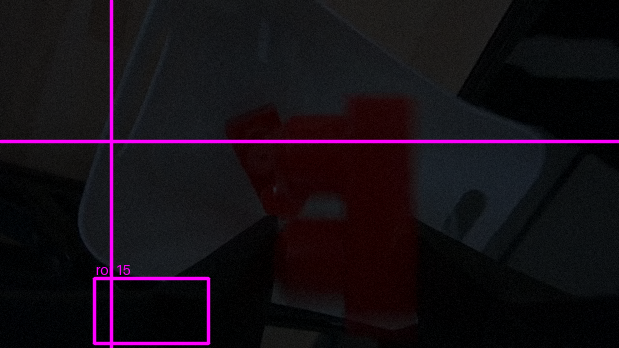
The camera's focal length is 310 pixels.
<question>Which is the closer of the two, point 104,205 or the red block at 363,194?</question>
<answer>The closer one is the red block at 363,194.</answer>
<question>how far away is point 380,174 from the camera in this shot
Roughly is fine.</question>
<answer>Estimated at 8 centimeters.</answer>
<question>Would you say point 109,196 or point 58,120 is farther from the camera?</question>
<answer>The more distant is point 58,120.</answer>
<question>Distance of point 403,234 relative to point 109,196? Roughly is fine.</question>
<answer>12 centimeters</answer>
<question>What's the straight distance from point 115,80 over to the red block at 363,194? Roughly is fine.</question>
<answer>16 centimeters</answer>
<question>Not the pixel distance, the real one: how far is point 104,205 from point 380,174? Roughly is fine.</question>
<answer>It comes to 12 centimeters.</answer>
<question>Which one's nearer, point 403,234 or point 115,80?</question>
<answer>point 403,234</answer>
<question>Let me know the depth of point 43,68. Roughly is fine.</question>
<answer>About 16 centimeters from the camera.</answer>
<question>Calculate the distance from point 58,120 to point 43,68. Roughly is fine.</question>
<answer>It's about 3 centimeters.</answer>
